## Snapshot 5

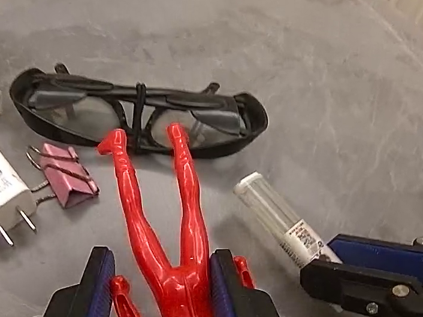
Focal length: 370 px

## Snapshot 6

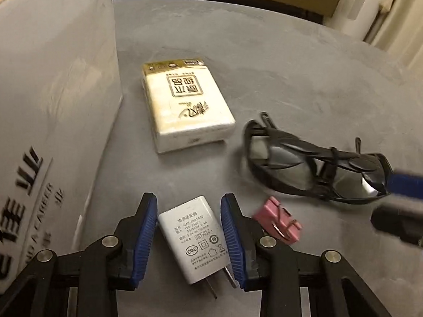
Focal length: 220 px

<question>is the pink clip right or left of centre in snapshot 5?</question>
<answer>left</answer>
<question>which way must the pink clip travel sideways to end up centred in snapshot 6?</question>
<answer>left</answer>
